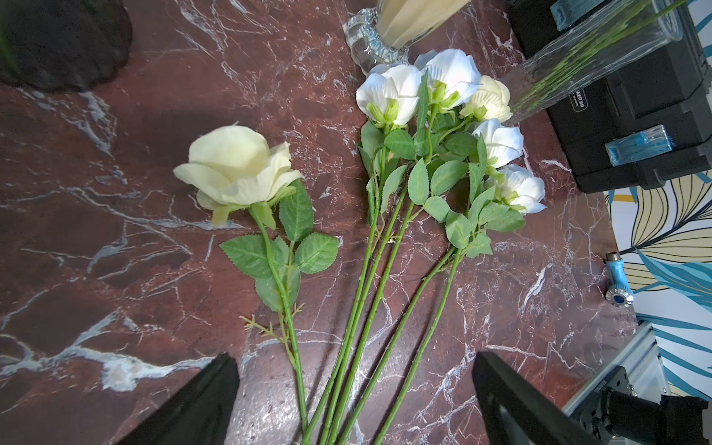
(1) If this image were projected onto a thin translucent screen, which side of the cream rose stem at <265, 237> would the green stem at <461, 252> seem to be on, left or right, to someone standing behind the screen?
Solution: left
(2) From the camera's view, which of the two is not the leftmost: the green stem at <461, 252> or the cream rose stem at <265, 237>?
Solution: the green stem
